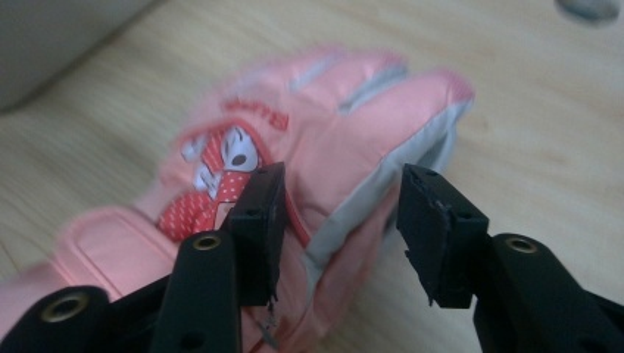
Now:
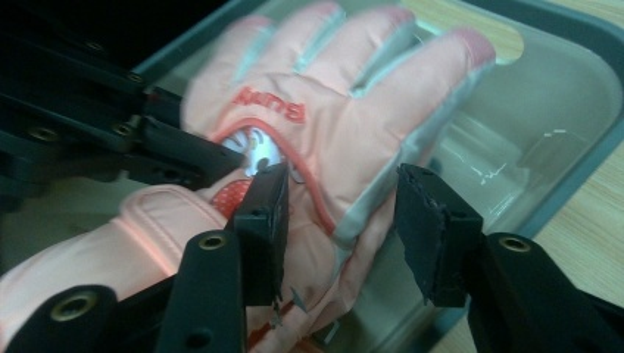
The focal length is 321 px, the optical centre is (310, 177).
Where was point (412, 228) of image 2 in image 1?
on the gripper
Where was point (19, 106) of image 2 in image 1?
moved
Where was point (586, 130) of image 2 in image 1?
out of view
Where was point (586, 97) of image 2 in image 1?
out of view
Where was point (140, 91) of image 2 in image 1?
moved
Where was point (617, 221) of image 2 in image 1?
out of view
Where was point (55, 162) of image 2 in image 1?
moved
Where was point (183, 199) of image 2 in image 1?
moved
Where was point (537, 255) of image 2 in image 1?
on the gripper
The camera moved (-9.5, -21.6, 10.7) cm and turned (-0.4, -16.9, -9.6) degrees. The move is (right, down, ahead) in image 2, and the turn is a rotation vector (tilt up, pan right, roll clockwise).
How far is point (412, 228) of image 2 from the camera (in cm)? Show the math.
Same point in image 1: it moves with the camera, so can't triangulate
Depth by eye ~ 8.8 cm
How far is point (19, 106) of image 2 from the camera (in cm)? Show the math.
Same point in image 1: it moved, so can't triangulate
Depth by eye ~ 8.4 cm
